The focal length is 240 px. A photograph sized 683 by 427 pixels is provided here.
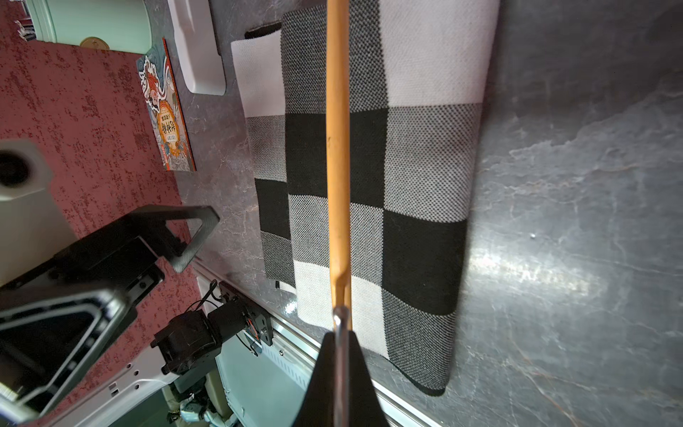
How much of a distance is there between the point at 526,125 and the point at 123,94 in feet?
2.55

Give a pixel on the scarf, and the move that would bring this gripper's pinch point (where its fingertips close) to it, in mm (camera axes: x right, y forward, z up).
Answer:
(418, 147), offset (54, 68, 90)

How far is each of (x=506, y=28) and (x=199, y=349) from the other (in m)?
0.54

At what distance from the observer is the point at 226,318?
1.540 ft

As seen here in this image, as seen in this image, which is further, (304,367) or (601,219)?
(304,367)

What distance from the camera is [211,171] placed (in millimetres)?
455

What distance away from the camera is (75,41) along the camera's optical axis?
422 millimetres

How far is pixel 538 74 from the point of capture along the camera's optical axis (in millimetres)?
134

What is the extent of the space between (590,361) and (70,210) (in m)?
0.84

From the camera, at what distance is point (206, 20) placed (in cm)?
31.5

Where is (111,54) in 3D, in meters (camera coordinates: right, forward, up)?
(-0.513, 0.543, 0.328)

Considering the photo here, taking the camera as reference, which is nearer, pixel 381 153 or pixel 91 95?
pixel 381 153

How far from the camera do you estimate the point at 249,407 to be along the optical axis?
70.3 centimetres

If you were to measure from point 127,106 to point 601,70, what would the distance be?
0.80 meters

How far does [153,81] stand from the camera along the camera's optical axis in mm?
511

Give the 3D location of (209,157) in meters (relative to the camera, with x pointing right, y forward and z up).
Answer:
(-0.237, 0.445, 0.090)

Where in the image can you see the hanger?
(338, 147)

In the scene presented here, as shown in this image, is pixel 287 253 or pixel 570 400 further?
pixel 287 253

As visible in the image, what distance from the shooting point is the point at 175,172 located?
1.942 ft
